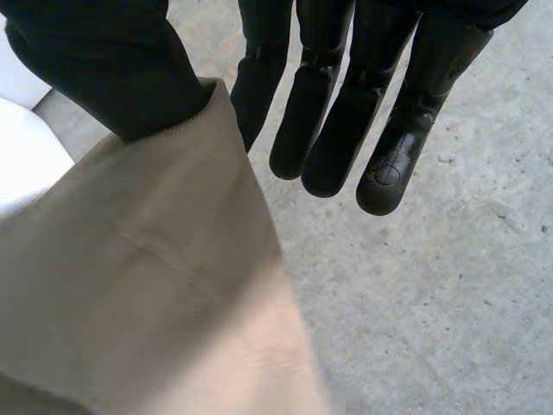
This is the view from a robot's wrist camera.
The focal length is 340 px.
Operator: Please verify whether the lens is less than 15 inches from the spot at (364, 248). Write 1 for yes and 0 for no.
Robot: 0
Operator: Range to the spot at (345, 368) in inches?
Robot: 23.9
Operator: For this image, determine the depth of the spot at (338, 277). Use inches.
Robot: 24.7
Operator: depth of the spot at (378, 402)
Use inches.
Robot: 23.1
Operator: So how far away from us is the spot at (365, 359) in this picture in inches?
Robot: 23.6
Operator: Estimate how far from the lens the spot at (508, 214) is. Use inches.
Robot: 22.5
